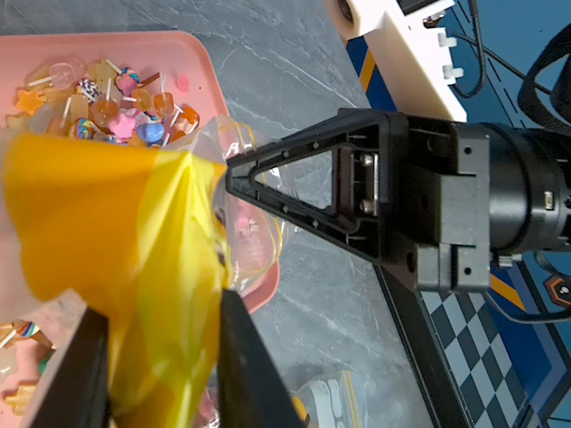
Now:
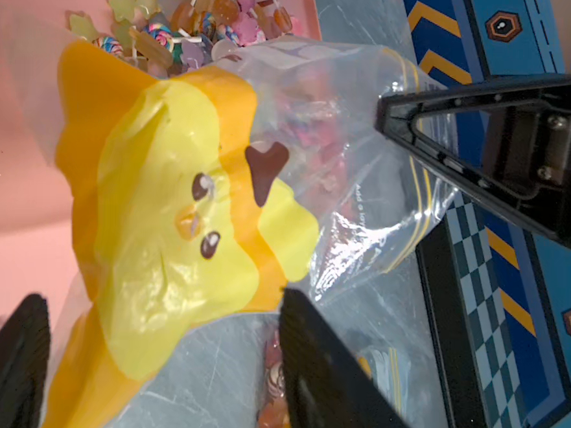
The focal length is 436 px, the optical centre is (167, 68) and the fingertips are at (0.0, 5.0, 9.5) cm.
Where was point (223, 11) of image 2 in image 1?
[101, 109]
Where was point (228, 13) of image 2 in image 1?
[106, 109]
